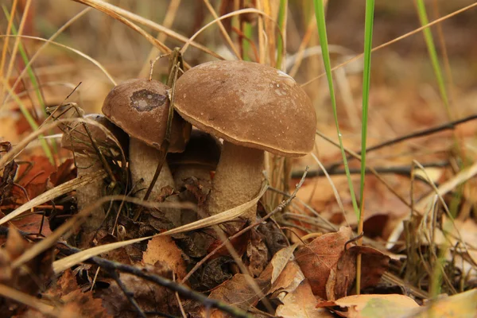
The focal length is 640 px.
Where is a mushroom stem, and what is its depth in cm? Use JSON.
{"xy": [236, 181], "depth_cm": 35.4}
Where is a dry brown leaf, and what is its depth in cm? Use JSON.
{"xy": [322, 258], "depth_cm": 34.9}
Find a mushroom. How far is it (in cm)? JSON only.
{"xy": [246, 124], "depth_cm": 31.2}
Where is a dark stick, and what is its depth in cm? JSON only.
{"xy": [378, 169], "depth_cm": 51.4}
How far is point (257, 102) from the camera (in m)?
0.32
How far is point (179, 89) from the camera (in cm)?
32.9
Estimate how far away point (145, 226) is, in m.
0.34
